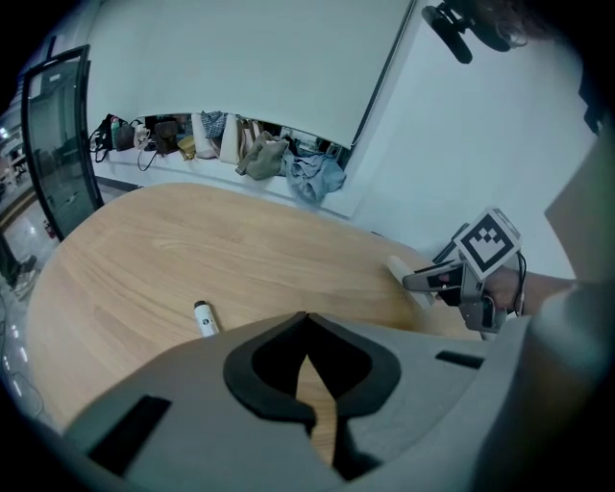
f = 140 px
Between pixel (426,185) and pixel (173,232), the one lying at greater depth is pixel (426,185).
Seen from the camera, pixel (348,141) lies at a depth of 0.724 metres.
Pixel (425,135) lies at roughly 0.503 metres from the camera.
The direct distance between pixel (426,185) and pixel (326,149) works out to 0.681 metres.
Relative to the camera, pixel (323,138) sits at a depth of 0.731 metres.
